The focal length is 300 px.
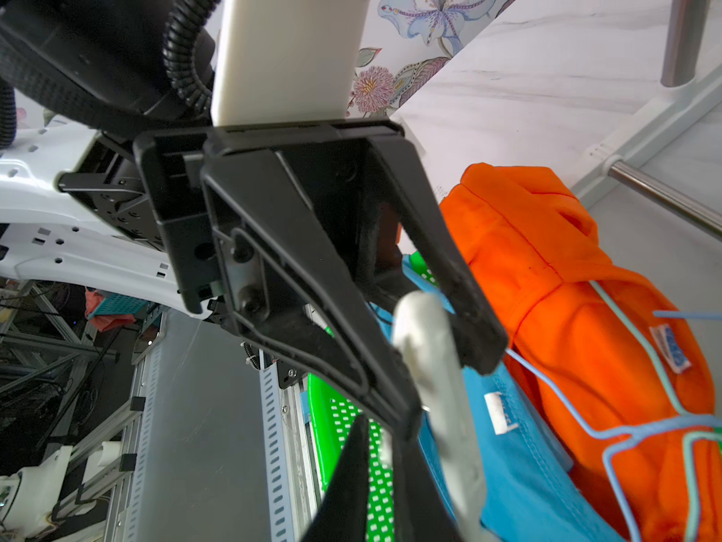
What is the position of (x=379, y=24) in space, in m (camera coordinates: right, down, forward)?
(0.035, -0.425, 0.542)

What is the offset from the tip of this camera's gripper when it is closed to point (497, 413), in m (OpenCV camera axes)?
(0.093, 0.049, 0.121)

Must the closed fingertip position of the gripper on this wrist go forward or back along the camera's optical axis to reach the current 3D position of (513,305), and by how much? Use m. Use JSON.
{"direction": "forward", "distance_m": 0.133}

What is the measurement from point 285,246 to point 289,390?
452 mm

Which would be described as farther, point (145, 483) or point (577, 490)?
point (145, 483)

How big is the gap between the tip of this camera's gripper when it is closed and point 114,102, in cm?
14.8

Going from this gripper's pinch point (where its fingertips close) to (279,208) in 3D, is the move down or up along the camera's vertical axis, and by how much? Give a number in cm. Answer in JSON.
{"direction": "up", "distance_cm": 6.3}

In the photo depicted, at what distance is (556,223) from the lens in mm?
214

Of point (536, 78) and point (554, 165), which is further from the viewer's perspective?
point (536, 78)

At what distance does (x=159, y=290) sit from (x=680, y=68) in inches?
21.15

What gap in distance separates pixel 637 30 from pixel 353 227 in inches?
19.37

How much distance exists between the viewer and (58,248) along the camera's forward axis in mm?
298

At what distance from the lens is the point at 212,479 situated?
1.688 ft

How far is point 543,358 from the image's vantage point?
0.697 ft

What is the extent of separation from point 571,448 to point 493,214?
0.544 ft

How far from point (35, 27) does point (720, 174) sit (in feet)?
1.52

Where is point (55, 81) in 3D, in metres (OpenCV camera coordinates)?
(-0.106, -0.062, 0.110)

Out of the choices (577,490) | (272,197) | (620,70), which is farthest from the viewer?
(620,70)

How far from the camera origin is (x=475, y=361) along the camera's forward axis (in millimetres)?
89

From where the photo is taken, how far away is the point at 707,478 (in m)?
0.15

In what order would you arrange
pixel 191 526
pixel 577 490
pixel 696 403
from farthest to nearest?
pixel 191 526 > pixel 577 490 > pixel 696 403

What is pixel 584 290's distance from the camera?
0.19 metres

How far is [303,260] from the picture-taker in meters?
0.08

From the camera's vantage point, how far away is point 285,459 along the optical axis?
44.2 cm

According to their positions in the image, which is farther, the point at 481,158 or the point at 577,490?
the point at 481,158

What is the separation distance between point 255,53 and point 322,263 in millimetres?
66

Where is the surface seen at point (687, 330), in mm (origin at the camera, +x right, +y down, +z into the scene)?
(184, 31, 161)
